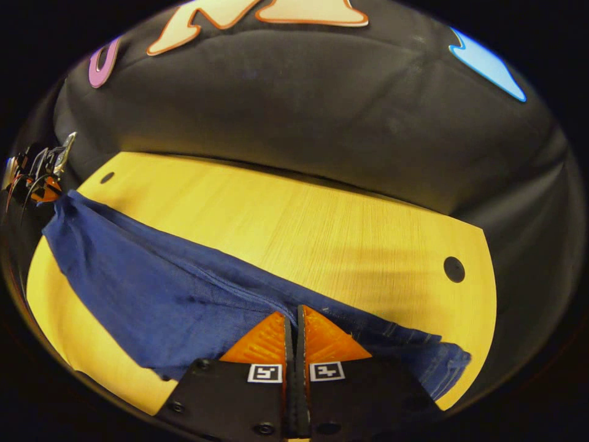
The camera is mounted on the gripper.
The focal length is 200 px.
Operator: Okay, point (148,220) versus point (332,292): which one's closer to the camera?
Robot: point (332,292)
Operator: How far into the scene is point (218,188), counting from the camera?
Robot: about 32.0 cm
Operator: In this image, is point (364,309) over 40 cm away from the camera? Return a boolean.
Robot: false
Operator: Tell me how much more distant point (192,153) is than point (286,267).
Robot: about 12.1 cm
